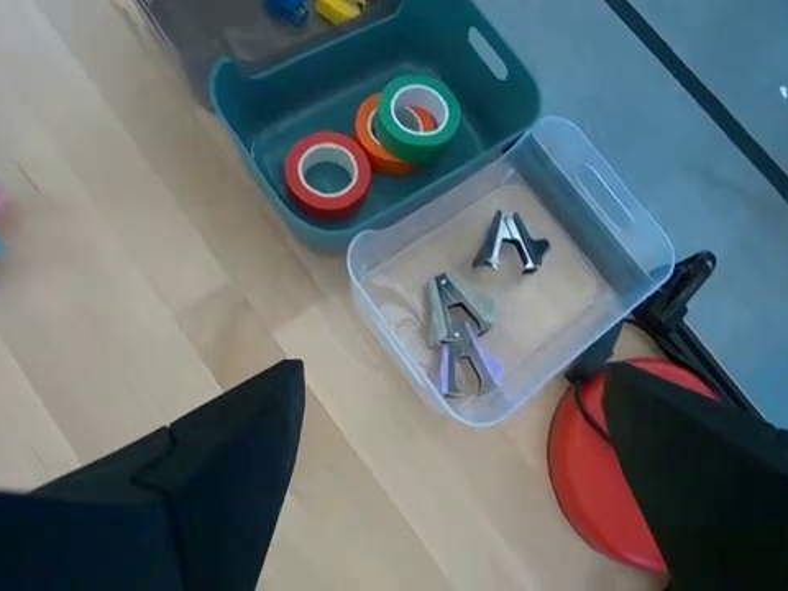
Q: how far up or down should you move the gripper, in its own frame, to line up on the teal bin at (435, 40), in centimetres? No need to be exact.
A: 10 cm up.
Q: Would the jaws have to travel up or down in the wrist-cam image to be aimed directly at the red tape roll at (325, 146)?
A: Up.
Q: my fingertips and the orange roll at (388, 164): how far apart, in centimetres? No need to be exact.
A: ~32 cm.
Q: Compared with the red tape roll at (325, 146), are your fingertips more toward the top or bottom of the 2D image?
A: Bottom.
